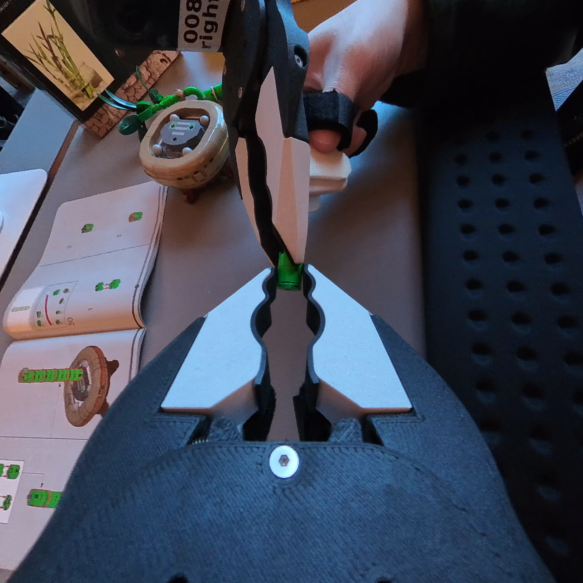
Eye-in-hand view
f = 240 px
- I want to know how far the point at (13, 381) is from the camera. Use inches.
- Around 10.2 in
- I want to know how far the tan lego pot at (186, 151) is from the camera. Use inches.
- Around 9.2 in
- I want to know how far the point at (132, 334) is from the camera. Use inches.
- Around 9.5 in
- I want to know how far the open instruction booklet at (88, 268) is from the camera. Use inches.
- Around 11.1 in
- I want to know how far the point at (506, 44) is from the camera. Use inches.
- Around 7.3 in
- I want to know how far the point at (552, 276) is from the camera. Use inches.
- Around 6.2 in
